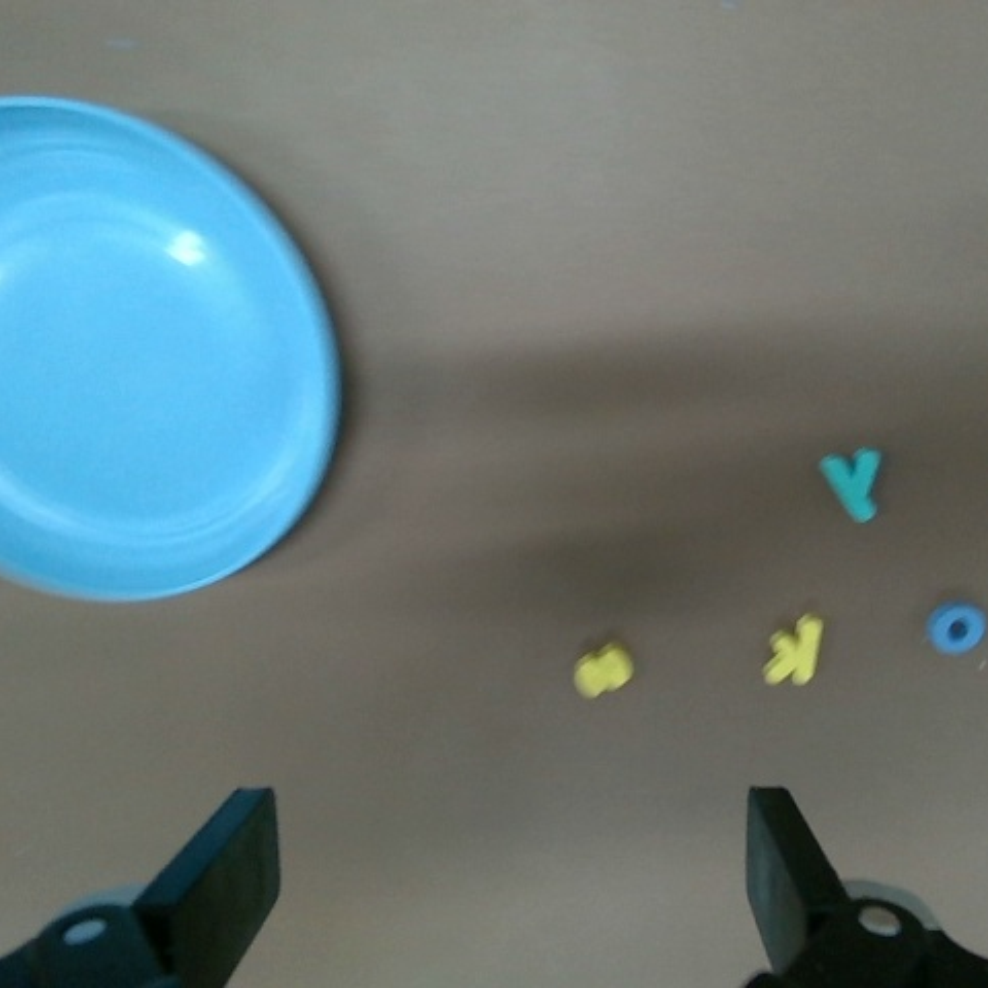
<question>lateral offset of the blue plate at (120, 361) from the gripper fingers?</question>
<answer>17.6cm to the left, roughly.</answer>
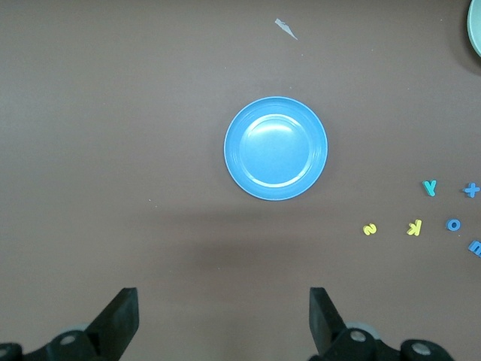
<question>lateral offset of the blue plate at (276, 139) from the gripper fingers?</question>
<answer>7.5cm to the right, roughly.</answer>
